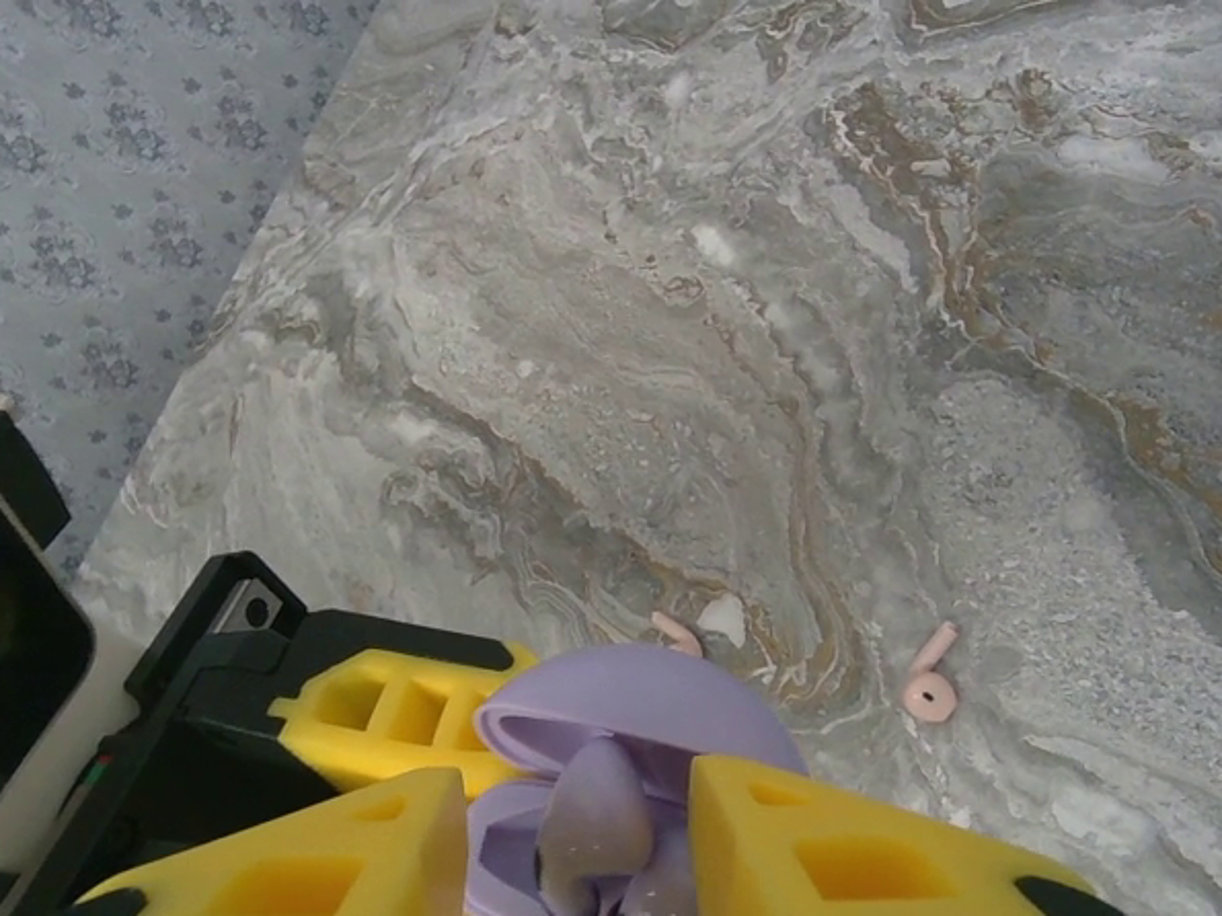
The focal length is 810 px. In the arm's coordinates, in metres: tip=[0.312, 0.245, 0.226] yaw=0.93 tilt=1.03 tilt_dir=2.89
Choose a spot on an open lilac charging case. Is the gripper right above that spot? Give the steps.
Open lilac charging case: at (627, 687)
Spot straight below the gripper: (601, 800)
Error right in the picture ≈ 0.001 m
Error up in the picture ≈ 0.015 m
Picture right, in the arm's axes = (cos(yaw), sin(yaw)) = (cos(0.93), sin(0.93)) = (0.598, 0.802)
Picture up, in the arm's axes = (-sin(yaw), cos(yaw)) = (-0.802, 0.598)
Move = error right × picture right + error up × picture up = 0.001 × (0.598, 0.802) + 0.015 × (-0.802, 0.598) = (-0.011, 0.010) m
New position = tip + move = (0.312, 0.245) + (-0.011, 0.010) = (0.301, 0.255) m
Distance to move = √((-0.011)² + 0.010²) = 0.015 m
Lined up (within 0.02 m)? 0.015 < 0.02, so yes
